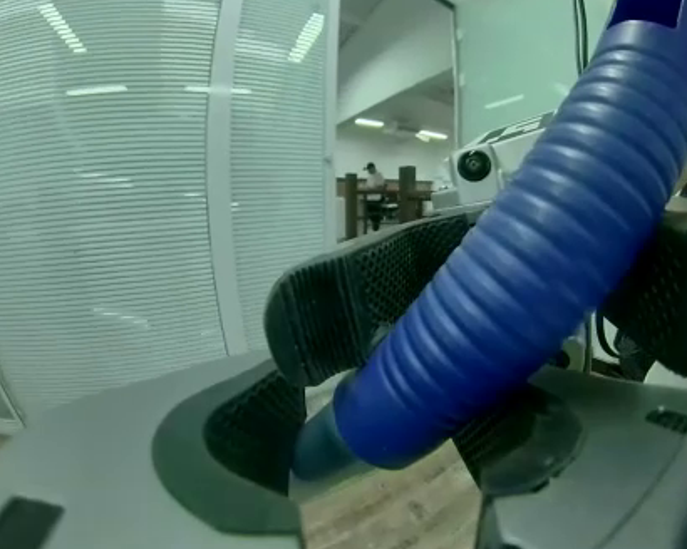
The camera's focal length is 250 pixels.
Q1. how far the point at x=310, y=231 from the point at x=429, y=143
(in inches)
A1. 155.6 inches.

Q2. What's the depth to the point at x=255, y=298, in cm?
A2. 112.7 centimetres.

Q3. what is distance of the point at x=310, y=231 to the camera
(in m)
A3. 1.145 metres.

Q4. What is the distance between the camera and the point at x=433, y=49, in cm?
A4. 177.0 centimetres.

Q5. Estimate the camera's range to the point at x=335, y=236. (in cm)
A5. 120.7 centimetres.

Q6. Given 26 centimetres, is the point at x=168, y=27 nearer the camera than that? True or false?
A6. False.

